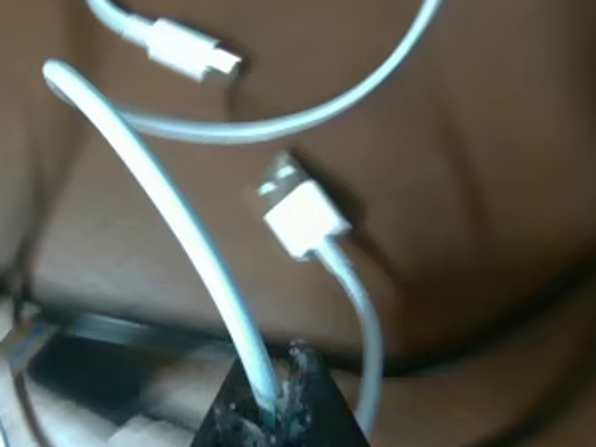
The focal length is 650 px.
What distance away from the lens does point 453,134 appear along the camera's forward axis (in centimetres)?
16.0

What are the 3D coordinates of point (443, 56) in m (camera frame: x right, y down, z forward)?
(0.036, -0.042, 0.161)

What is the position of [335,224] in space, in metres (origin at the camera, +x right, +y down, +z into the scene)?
(0.009, 0.000, 0.155)

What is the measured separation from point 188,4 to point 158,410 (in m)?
0.10

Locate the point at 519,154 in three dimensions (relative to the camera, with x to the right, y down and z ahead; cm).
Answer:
(5.3, -1.7, 15.9)

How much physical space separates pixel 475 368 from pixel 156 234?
0.08 metres

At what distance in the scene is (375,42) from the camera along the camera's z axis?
16.2 centimetres

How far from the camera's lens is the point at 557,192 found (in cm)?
15.8

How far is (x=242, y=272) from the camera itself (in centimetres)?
15.9

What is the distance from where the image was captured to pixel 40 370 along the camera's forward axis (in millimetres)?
158

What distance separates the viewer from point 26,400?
6.22 inches

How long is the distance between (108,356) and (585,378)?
112 mm

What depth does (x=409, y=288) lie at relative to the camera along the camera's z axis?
157 millimetres

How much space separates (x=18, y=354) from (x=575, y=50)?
157 mm

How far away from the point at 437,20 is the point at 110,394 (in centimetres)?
12.3

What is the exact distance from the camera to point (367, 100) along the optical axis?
0.529ft

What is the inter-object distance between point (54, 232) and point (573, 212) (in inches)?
5.00

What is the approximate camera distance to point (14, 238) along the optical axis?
0.16 m
